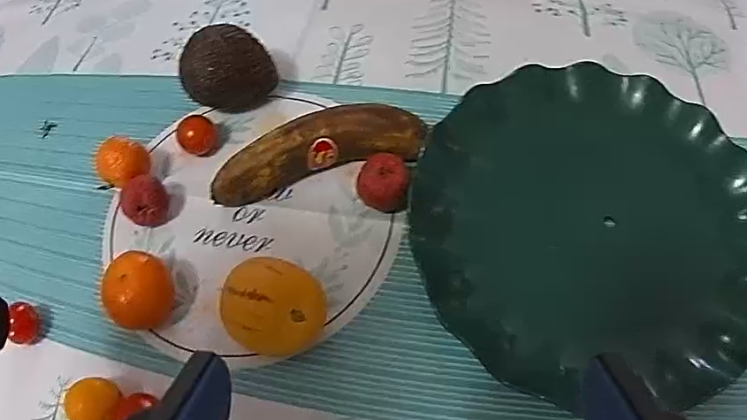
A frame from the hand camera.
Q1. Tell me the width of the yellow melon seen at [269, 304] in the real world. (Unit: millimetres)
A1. The yellow melon seen at [269, 304] is approximately 55 mm in width.

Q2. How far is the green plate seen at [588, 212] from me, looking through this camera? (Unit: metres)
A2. Relative to the camera, the green plate seen at [588, 212] sits at a depth of 0.32 m.

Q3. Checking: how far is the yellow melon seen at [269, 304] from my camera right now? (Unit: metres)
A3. Measured from the camera, the yellow melon seen at [269, 304] is 0.25 m away.

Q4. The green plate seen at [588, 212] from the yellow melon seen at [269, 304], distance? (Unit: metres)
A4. Taking depth into account, the green plate seen at [588, 212] and the yellow melon seen at [269, 304] are 0.20 m apart.

